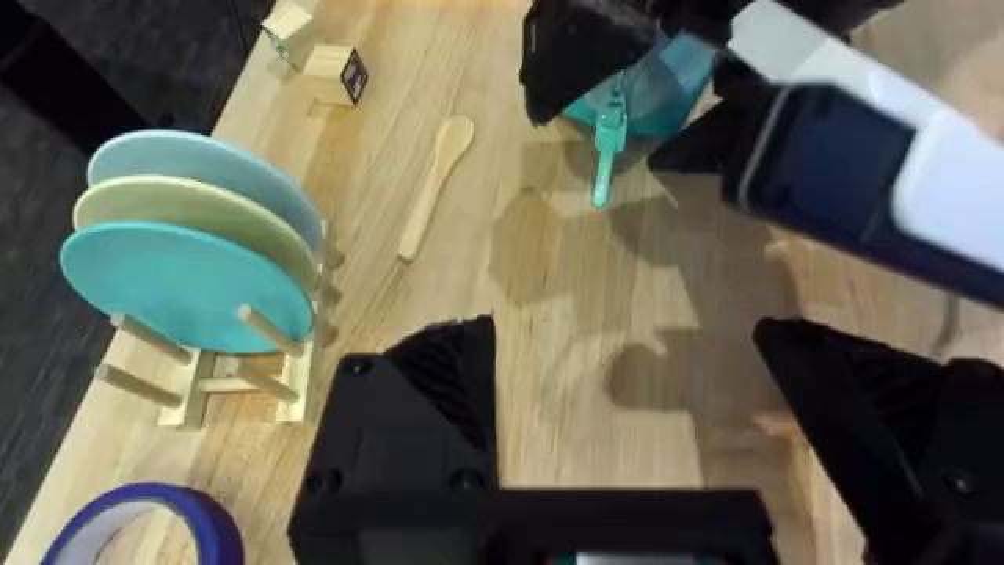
Q: Between the wooden spoon @ x=432, y=187 and the small wooden cube @ x=333, y=71, how far is it in mm? Tell me briefly.
A: A string stretched from the small wooden cube @ x=333, y=71 to the wooden spoon @ x=432, y=187 would measure 111mm.
Q: Between the blue tape roll @ x=134, y=526 and the bag @ x=667, y=85, how far is it in mm? Tell me briefly.
A: A string stretched from the bag @ x=667, y=85 to the blue tape roll @ x=134, y=526 would measure 382mm.
Q: Looking at the small wooden cube @ x=333, y=71, how wide is it in mm? Tell me briefly.
A: The breadth of the small wooden cube @ x=333, y=71 is about 43mm.
